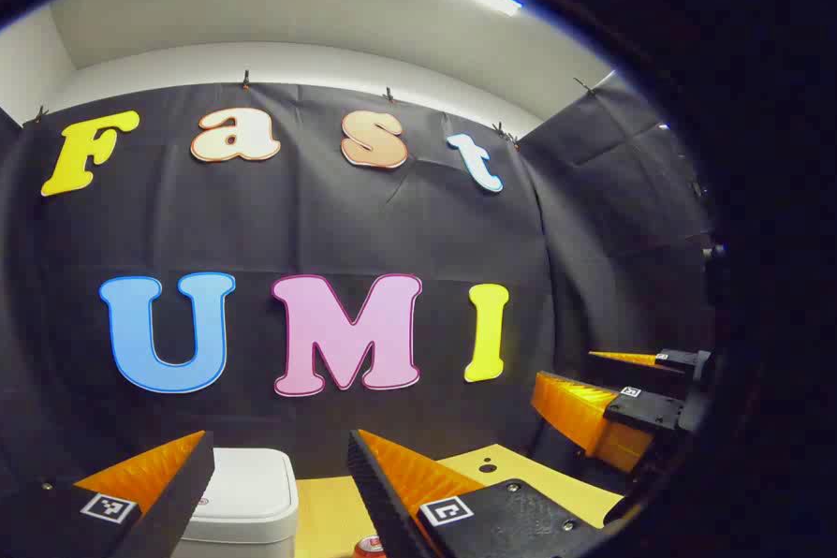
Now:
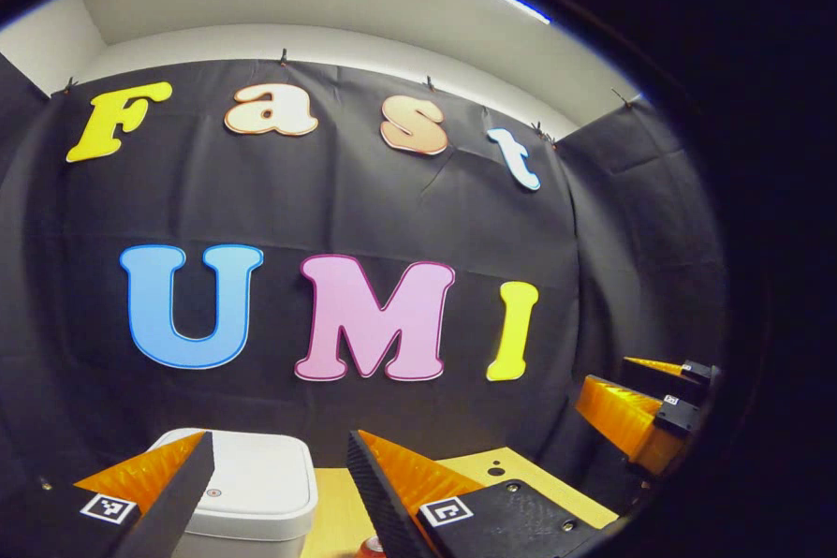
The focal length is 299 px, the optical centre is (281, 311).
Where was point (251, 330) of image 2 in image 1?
[229, 352]
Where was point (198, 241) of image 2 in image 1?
[173, 270]
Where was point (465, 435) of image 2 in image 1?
[450, 437]
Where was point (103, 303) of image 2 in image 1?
[87, 334]
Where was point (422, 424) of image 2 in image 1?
[406, 429]
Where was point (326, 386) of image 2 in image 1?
[305, 400]
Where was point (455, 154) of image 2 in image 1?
[415, 164]
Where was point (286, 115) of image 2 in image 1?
[250, 140]
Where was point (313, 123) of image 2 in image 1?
[275, 146]
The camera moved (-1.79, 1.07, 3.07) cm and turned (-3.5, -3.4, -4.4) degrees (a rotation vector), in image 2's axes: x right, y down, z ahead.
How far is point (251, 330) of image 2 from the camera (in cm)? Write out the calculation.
In image 1: (229, 352)
Lens distortion: small
Corrected for the turn = (229, 352) rotated by (3.5, 3.4, 4.4) degrees = (245, 330)
Disparity in x = 245 - 251 = -6 px, too small to triangulate
Depth by eye ~ 65.2 cm
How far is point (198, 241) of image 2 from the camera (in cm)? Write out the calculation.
In image 1: (173, 270)
Lens distortion: too large to triangulate
Depth by eye ~ 63.8 cm
